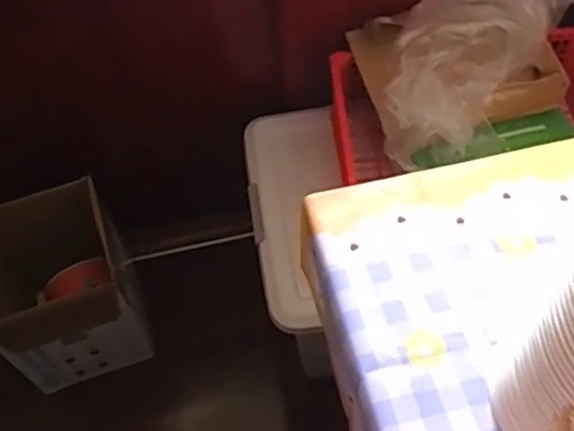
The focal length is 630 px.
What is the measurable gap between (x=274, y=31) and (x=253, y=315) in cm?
71.8

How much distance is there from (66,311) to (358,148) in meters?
0.567

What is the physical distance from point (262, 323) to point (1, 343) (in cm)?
66.4

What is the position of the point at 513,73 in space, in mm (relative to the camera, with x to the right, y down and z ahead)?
(361, -226, 1009)

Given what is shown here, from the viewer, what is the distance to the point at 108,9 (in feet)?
3.132

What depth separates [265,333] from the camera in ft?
5.148

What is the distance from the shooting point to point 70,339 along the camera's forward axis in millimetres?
1138

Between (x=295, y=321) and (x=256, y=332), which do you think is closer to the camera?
(x=295, y=321)

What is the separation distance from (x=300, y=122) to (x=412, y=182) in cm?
50.7

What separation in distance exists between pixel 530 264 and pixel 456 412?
0.555ft

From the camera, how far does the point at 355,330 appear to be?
566 mm

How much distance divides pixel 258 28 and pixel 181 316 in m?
0.728

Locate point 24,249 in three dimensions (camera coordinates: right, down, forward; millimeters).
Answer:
(-491, 63, 1182)

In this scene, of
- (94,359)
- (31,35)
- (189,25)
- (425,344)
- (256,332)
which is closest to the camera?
(425,344)

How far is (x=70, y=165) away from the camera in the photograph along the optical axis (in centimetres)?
119.7

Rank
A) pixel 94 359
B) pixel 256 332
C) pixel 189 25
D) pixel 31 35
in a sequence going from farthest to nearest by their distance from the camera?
1. pixel 256 332
2. pixel 94 359
3. pixel 189 25
4. pixel 31 35

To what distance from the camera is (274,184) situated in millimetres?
1084

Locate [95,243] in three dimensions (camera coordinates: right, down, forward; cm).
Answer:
(-37.8, 5.6, 125.2)

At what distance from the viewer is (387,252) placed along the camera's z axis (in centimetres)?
60.4

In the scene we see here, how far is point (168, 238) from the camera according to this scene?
55.82 inches

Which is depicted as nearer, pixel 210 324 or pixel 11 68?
pixel 11 68

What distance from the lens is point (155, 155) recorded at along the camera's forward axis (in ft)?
4.179

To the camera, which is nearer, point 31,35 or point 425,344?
point 425,344
